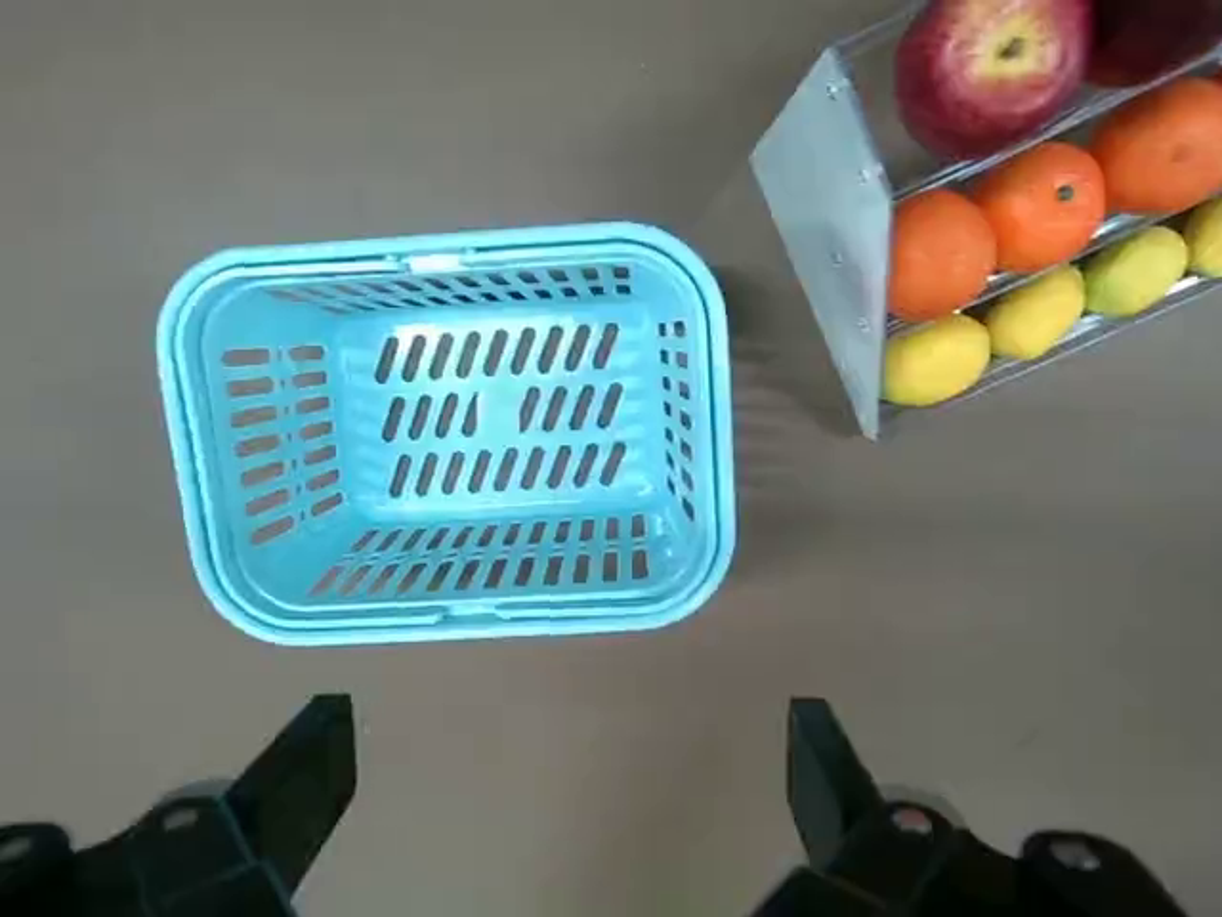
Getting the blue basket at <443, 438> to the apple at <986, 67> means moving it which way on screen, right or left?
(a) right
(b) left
a

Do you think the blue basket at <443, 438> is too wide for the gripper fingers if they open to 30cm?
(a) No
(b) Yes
a

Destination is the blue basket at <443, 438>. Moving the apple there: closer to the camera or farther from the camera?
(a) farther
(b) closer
a

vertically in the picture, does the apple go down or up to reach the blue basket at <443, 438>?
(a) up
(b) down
b

